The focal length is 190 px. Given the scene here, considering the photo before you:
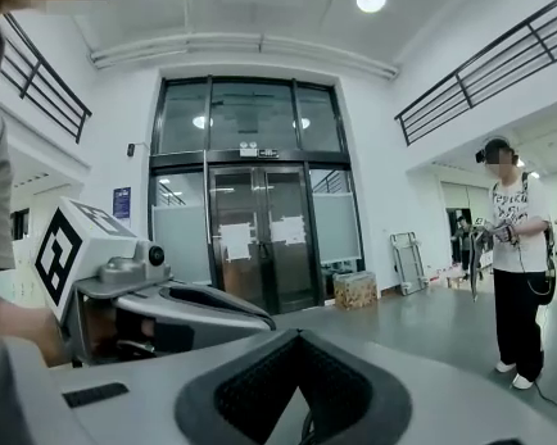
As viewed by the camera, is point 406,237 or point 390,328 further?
point 406,237

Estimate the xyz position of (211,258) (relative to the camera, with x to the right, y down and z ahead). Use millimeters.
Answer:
(-1050, 545, 2927)

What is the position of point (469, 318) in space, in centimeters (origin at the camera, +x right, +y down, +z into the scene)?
(219.2, 109.5, 146.6)

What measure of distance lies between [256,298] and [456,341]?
2722 millimetres

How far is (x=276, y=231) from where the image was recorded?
10.567ft

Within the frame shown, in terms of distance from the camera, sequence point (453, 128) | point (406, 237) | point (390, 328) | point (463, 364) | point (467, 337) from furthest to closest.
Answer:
point (406, 237), point (453, 128), point (390, 328), point (467, 337), point (463, 364)

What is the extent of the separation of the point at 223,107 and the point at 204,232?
245.5 cm

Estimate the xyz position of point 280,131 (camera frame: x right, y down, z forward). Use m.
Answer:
(0.015, -1.793, 3.667)

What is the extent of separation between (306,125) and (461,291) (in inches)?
167.31

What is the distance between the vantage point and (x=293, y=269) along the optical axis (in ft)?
10.402

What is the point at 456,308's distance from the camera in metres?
1.821

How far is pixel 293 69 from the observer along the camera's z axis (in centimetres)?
345.7

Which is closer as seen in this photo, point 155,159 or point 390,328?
point 390,328

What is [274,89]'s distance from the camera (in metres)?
3.781

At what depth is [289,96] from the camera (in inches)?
150.48

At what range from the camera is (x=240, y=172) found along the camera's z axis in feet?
10.702

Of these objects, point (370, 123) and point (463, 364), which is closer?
point (463, 364)

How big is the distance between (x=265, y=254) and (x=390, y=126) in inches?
149.84

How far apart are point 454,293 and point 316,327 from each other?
8.033ft

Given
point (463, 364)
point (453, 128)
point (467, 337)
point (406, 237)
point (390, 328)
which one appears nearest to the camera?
point (463, 364)

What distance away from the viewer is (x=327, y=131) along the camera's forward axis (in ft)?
12.593

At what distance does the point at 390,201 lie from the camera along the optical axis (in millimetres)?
3353

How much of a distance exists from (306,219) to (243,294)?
5.355 ft
